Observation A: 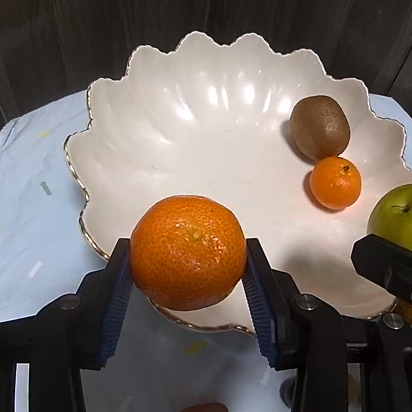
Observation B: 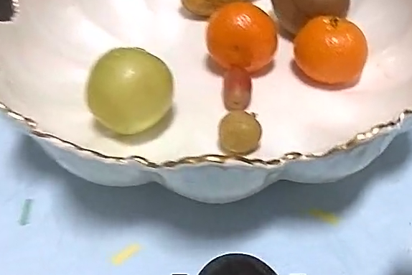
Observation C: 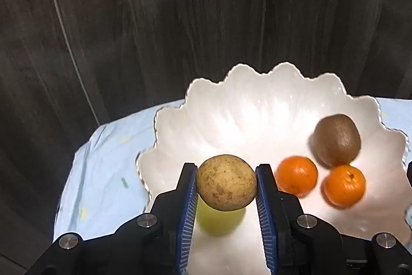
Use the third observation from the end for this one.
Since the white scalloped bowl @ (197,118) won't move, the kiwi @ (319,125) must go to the left in the image to meet it.
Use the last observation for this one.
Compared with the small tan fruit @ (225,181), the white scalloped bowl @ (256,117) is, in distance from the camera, farther.
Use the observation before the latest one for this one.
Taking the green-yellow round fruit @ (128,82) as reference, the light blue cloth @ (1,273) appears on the left side in the photo.
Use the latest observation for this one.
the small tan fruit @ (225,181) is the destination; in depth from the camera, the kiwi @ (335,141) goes closer
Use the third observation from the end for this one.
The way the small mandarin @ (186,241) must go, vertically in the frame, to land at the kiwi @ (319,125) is up.
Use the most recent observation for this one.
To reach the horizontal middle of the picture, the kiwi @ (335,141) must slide left.
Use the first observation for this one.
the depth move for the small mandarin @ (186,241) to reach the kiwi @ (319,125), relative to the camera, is farther
